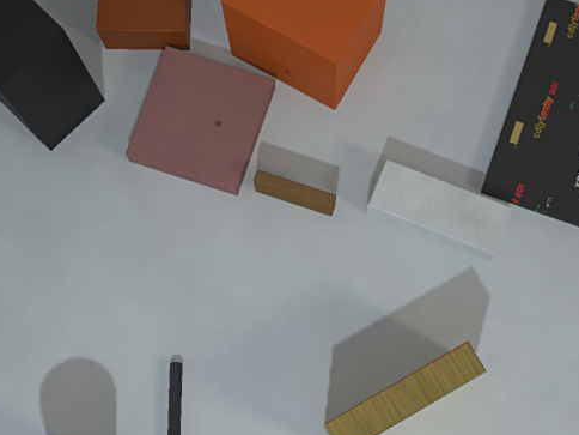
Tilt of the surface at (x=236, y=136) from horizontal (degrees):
0
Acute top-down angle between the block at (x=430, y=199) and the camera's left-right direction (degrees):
22
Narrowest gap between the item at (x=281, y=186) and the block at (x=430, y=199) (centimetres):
2.4
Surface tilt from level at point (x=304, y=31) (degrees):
0
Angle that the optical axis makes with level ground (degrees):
75
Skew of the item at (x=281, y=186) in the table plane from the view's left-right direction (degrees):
19
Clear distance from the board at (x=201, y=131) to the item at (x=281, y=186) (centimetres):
1.2
